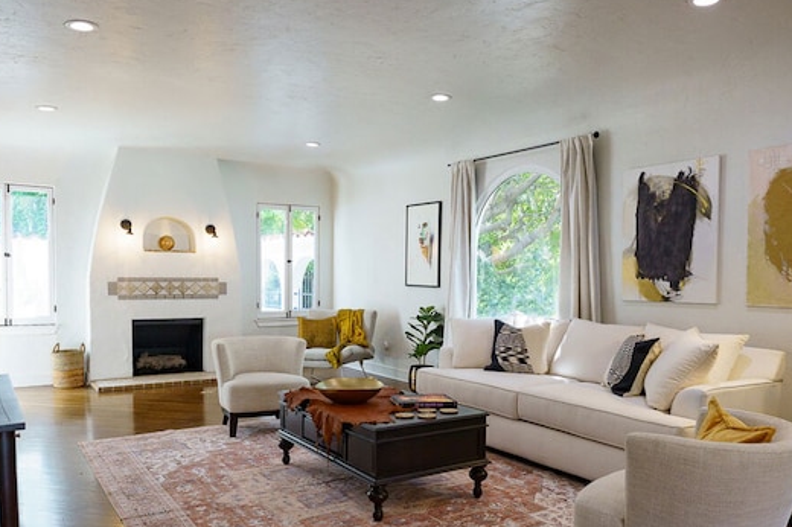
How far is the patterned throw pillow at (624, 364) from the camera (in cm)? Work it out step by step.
Edges: (637, 333), (609, 387)
True span ≈ 40.6 cm
Span in pixels = √((637 − 609)² + (387 − 333)²) = 61 px
Focal length ≈ 650 px
Distance from the camera = focal length × true span / span in pixels = 650 × 40.6 / 61 = 432.6 cm
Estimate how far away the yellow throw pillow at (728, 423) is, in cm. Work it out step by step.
Edges: (703, 416), (770, 441)
True span ≈ 27.2 cm
Span in pixels = √((770 − 703)² + (441 − 416)²) = 72 px
Distance from the camera = focal length × true span / span in pixels = 650 × 27.2 / 72 = 245.6 cm
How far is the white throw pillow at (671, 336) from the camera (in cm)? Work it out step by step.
Edges: (644, 328), (699, 333)
True span ≈ 37.1 cm
Span in pixels = √((699 − 644)² + (333 − 328)²) = 55 px
Distance from the camera = focal length × true span / span in pixels = 650 × 37.1 / 55 = 438.5 cm
